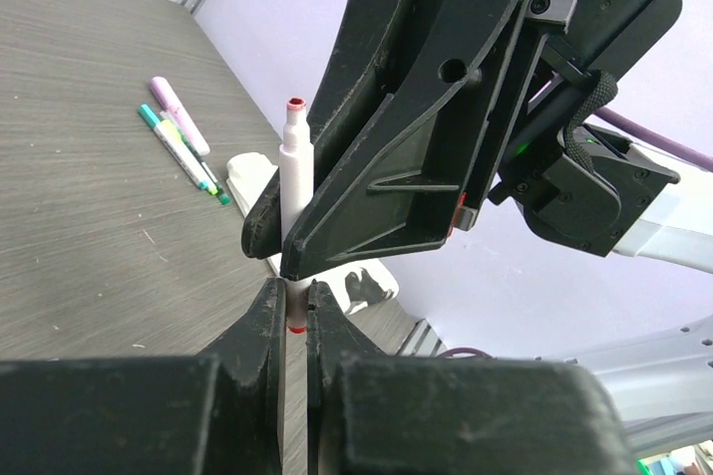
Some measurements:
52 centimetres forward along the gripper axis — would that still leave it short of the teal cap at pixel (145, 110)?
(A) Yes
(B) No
(B)
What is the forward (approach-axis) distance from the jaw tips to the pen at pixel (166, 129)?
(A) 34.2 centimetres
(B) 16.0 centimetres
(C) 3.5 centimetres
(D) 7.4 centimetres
(A)
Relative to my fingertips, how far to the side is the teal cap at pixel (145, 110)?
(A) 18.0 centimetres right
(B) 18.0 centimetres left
(B)
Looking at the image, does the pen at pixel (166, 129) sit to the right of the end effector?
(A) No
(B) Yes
(A)
